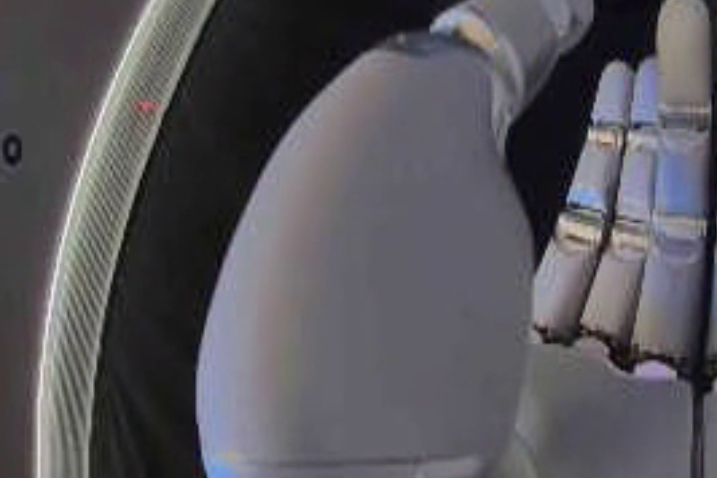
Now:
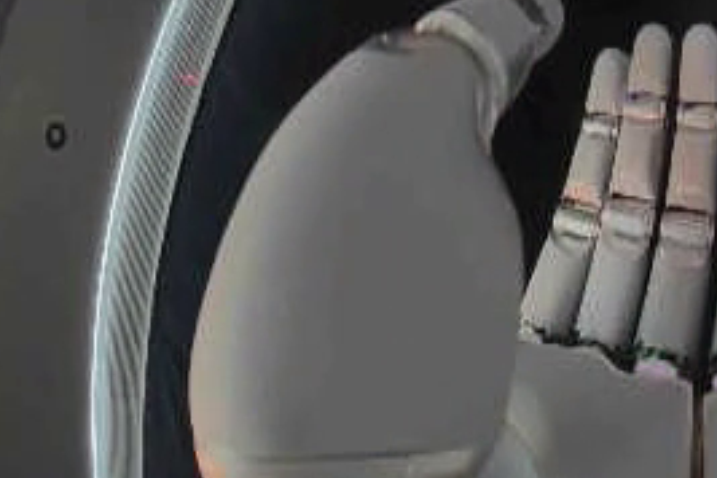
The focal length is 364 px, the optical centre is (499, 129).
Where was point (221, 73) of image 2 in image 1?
[183, 105]
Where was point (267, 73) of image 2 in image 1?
[230, 109]
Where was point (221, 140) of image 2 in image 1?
[180, 173]
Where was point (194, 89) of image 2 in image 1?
[154, 119]
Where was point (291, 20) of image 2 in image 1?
[256, 57]
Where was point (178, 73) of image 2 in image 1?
[138, 101]
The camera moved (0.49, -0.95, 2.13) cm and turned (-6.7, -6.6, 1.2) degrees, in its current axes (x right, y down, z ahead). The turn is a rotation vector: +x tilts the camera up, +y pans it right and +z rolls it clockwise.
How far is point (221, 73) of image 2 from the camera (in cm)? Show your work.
Same point in image 1: (183, 105)
Lens distortion: too large to triangulate
Depth by eye ≈ 109.7 cm
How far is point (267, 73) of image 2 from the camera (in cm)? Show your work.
Same point in image 1: (230, 109)
Lens distortion: too large to triangulate
Depth by eye ≈ 95.5 cm
